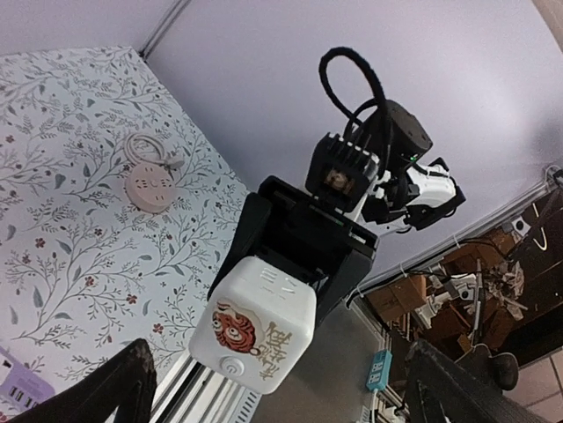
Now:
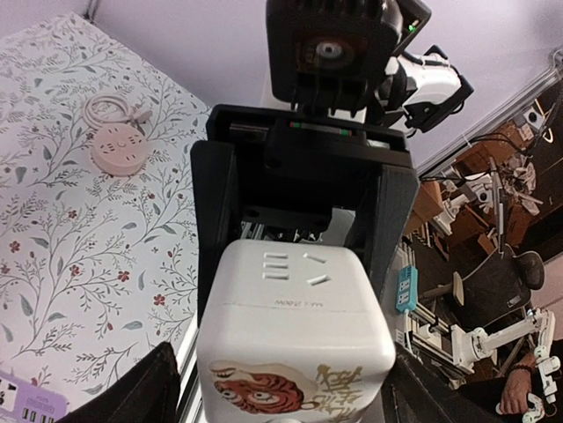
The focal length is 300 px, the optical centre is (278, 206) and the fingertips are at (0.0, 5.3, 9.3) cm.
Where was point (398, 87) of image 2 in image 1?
[401, 193]
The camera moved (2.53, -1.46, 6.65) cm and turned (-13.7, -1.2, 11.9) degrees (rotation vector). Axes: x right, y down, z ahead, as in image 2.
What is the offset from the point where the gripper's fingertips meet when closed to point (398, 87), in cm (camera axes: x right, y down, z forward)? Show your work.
Match in image 1: (401, 193)
Lens distortion: too large to triangulate
Depth ≈ 23.2 cm
Right of the camera ≈ 10.3 cm
Down from the camera ≈ -10.3 cm
Offset = (right, down, depth) − fingertips = (10.3, -10.3, 23.2) − (0.0, 5.3, 9.3) = (10.3, -15.6, 13.9) cm
Is that point where the fingertips would close? no
